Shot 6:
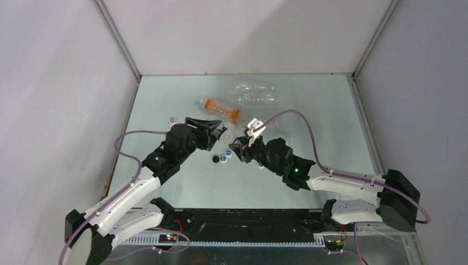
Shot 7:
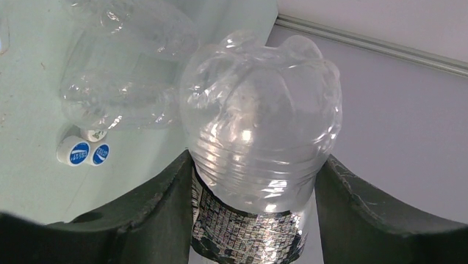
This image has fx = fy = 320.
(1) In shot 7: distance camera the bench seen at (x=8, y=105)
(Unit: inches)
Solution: about 11.0 in
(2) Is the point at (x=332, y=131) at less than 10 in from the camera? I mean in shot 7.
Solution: yes
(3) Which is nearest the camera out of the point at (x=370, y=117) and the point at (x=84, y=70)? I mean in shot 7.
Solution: the point at (x=84, y=70)
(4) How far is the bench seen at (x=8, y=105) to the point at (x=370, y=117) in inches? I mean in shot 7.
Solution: about 30.9 in
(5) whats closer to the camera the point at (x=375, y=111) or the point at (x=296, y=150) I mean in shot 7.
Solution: the point at (x=296, y=150)
